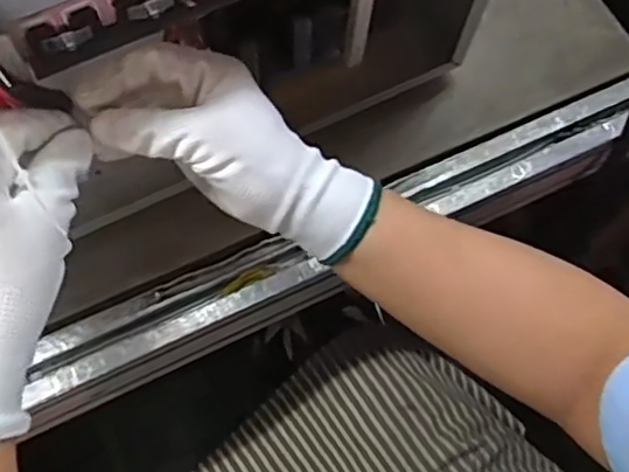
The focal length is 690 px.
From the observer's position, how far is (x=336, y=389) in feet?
2.043

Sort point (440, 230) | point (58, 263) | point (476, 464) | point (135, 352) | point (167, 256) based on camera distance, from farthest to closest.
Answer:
point (476, 464)
point (167, 256)
point (135, 352)
point (440, 230)
point (58, 263)

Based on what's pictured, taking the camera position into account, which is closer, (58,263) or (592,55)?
(58,263)

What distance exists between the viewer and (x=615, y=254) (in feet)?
3.068

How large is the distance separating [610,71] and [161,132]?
0.372 metres

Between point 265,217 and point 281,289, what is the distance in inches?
4.21

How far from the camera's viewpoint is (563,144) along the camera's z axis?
1.724 feet

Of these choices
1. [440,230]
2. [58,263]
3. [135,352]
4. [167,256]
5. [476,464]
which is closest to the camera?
[58,263]

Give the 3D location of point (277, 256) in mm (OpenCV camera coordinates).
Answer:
(-26, 14, 483)

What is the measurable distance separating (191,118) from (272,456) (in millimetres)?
382

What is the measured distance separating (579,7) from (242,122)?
1.177 ft

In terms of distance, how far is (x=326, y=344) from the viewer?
0.638 m

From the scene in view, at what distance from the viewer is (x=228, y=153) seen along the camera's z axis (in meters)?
0.345

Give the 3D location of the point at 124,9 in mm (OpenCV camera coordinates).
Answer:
(-99, -118, 352)

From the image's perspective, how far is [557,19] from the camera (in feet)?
1.826

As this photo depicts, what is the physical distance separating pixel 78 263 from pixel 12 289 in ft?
0.609

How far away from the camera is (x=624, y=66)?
0.533 m

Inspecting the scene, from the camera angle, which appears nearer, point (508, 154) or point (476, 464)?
point (508, 154)

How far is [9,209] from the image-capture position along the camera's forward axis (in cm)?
29.7

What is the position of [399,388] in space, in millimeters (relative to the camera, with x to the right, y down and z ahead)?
(74, 132, 614)

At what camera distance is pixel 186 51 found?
14.10 inches

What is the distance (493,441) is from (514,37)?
1.102 feet

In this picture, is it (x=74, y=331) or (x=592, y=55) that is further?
(x=592, y=55)
